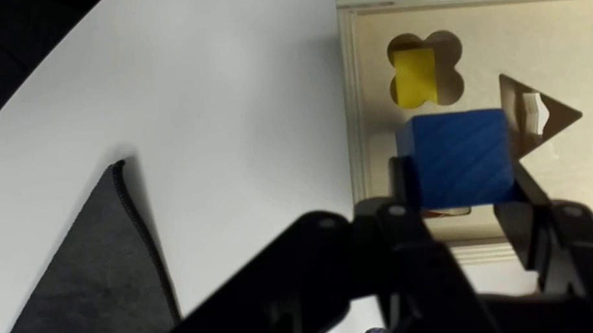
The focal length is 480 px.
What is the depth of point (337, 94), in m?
0.373
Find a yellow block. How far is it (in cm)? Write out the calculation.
Position in the image: (416, 87)
Edge pixels: (412, 49), (417, 106)
Span in pixels = √((417 − 412)² + (106 − 49)²) = 57 px
Real span ≈ 3.1 cm
Distance from the camera = focal length × real span ÷ span in pixels = 480 × 3.1 ÷ 57 = 26.1 cm
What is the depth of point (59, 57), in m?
0.364
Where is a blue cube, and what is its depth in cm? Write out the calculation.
Position in the image: (453, 146)
Edge pixels: (409, 164), (509, 154)
Span in pixels = √((509 − 409)² + (164 − 154)²) = 100 px
Real span ≈ 3.2 cm
Distance from the camera = focal length × real span ÷ span in pixels = 480 × 3.2 ÷ 100 = 15.4 cm
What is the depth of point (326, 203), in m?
0.377
